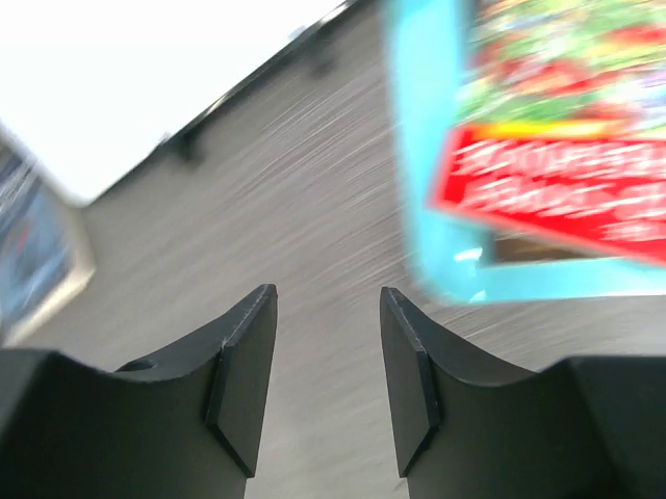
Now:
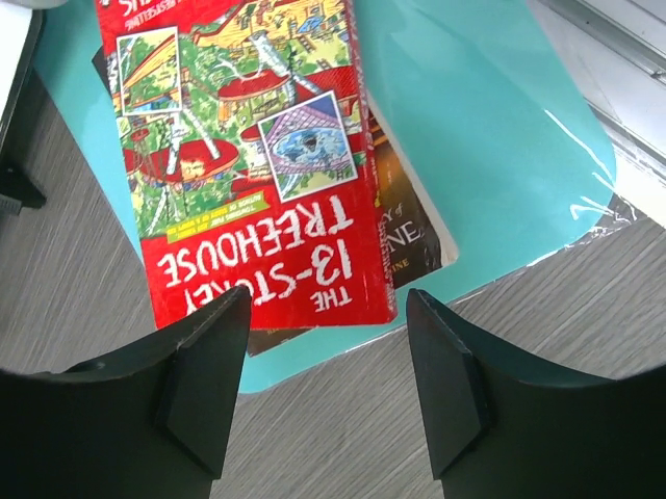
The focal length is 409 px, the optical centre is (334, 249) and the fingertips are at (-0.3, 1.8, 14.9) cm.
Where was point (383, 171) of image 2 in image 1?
out of view
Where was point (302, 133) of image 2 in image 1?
out of view
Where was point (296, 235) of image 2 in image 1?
[641, 165]
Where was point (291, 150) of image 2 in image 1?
out of view
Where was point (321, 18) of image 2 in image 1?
out of view
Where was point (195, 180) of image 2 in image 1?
[555, 89]
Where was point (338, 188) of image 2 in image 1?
out of view
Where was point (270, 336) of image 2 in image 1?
[541, 250]
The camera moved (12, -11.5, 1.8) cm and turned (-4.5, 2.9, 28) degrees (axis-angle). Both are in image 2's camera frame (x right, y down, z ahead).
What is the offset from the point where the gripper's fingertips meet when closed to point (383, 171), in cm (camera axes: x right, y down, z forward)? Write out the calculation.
In image 1: out of view, so can't triangulate
Depth ≈ 18.4 cm
Right of the camera = (x − centre x) × depth / focal length = (383 − 334) × 18.4 / 409 = 2.2 cm
Down from the camera = (y − centre y) × depth / focal length = (171 − 249) × 18.4 / 409 = -3.5 cm
Offset = (right, down, depth) − fingertips = (2.2, -3.5, 18.4) − (-0.3, 1.8, 14.9) = (2.5, -5.3, 3.5) cm
If I closed now, would that point be between the fingertips? no
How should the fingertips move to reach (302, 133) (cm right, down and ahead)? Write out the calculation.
In image 1: out of view, so can't triangulate
Depth ≈ 17.7 cm
Right of the camera = (x − centre x) × depth / focal length = (302 − 334) × 17.7 / 409 = -1.4 cm
Down from the camera = (y − centre y) × depth / focal length = (133 − 249) × 17.7 / 409 = -5.0 cm
Offset = (right, down, depth) − fingertips = (-1.4, -5.0, 17.7) − (-0.3, 1.8, 14.9) = (-1.1, -6.8, 2.8) cm
If I closed now, would that point be between the fingertips? no
